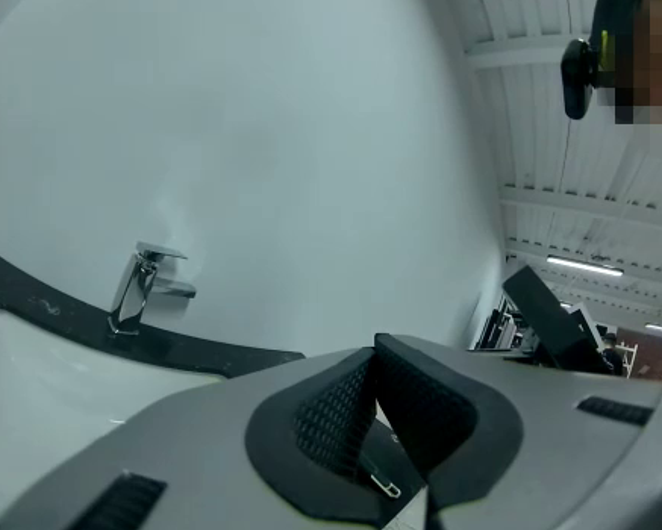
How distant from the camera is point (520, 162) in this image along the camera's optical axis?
5.389 feet

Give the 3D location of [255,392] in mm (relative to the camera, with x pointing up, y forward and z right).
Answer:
(-44, 76, -27)

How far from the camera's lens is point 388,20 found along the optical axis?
0.555m

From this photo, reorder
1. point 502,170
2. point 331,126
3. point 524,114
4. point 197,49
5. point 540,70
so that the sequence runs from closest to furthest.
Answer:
1. point 197,49
2. point 331,126
3. point 540,70
4. point 524,114
5. point 502,170

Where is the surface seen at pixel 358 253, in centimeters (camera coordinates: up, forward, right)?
(4.0, 81.6, 9.6)

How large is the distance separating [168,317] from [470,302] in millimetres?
2515

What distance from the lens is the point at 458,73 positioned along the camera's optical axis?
957mm

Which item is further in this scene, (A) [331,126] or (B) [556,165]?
(B) [556,165]

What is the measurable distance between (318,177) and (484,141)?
1749mm

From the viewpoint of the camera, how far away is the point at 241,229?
53.2 centimetres

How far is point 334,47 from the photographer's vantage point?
49.0 centimetres

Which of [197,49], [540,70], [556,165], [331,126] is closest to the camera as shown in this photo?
[197,49]

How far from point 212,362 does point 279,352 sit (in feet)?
0.777

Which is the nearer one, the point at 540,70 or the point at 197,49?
the point at 197,49

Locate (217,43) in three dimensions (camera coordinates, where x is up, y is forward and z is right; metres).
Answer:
(0.446, 0.333, -0.266)

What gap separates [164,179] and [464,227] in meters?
1.749

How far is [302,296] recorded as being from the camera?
0.704 metres

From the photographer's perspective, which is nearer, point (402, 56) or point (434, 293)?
point (402, 56)

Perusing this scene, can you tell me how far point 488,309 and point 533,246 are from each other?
1318mm

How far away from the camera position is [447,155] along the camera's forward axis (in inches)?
42.68

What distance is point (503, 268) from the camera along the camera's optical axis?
354.0 centimetres

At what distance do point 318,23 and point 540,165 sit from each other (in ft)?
7.791

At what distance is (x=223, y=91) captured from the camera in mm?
391
